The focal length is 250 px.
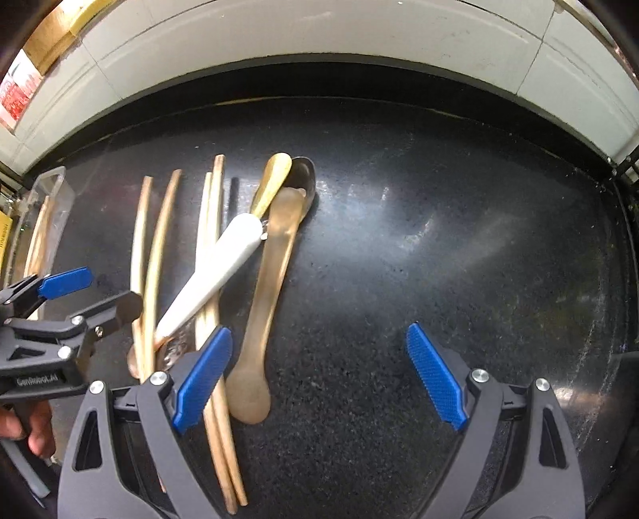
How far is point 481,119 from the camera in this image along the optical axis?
0.165m

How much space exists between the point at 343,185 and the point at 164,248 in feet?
0.446

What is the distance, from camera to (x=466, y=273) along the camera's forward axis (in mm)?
135

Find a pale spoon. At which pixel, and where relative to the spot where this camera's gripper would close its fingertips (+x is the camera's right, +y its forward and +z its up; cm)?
(267,287), offset (-3.1, 0.4, 2.3)

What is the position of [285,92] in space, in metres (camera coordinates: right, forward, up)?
(-0.033, 0.184, 0.156)

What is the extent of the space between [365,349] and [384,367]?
0.015 metres

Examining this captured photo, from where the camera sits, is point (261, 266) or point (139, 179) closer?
point (261, 266)

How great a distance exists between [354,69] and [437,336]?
0.680 feet

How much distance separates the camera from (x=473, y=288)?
0.132 meters

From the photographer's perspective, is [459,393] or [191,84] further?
[191,84]

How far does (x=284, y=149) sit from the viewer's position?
169mm

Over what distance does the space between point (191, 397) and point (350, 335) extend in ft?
0.288

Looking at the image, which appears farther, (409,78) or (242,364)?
(409,78)

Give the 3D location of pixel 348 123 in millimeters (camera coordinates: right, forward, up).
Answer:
(22, 173, 111)

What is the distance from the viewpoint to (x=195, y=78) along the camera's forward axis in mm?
165

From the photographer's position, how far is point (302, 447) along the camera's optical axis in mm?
112

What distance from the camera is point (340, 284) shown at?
139 mm

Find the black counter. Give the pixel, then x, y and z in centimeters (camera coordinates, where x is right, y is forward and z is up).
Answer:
(439,240), at (7.5, 14.2, 1.4)

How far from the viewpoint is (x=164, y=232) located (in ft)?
0.496

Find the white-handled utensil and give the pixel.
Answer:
(216,271)
